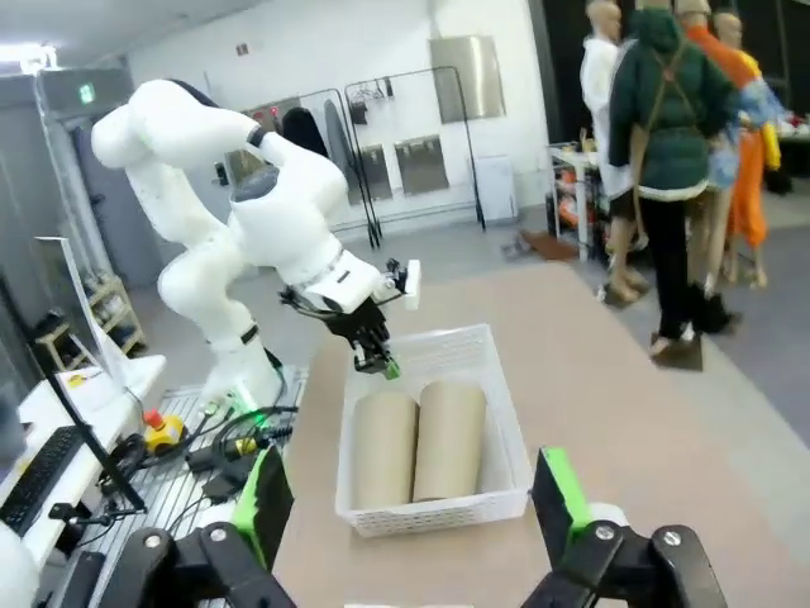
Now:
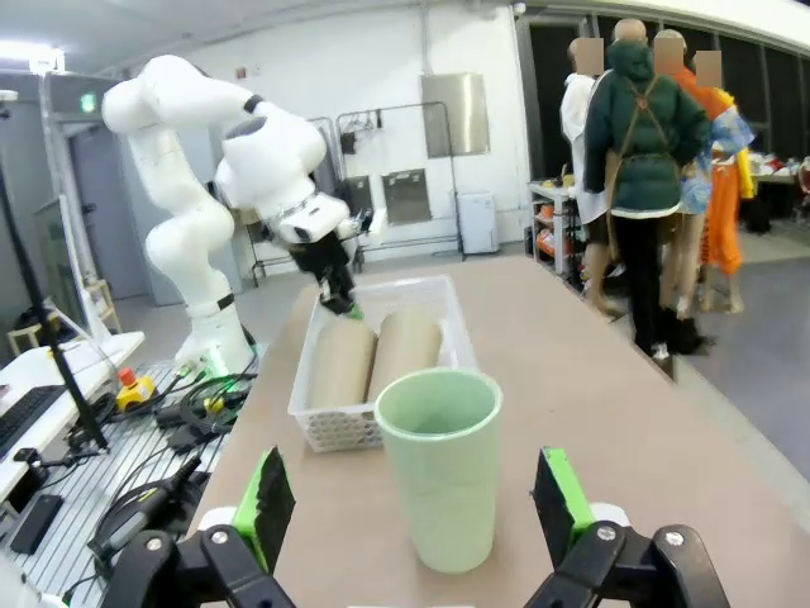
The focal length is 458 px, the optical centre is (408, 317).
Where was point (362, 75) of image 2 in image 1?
[368, 43]
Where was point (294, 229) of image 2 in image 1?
[322, 299]
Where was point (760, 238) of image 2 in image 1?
[781, 200]
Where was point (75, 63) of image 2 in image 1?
[68, 57]
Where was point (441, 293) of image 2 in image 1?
[479, 342]
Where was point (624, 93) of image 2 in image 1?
[650, 65]
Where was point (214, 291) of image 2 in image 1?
[236, 325]
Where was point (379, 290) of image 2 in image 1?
[415, 342]
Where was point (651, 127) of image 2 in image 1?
[678, 100]
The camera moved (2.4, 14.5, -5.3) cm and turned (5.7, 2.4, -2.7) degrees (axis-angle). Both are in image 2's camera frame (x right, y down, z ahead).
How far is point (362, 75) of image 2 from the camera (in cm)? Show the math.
Match in image 1: (368, 43)
Lens distortion: too large to triangulate
Estimated depth ~ 364.8 cm
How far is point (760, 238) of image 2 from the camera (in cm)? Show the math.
Match in image 1: (781, 200)
Lens distortion: too large to triangulate
Estimated depth ~ 368.4 cm
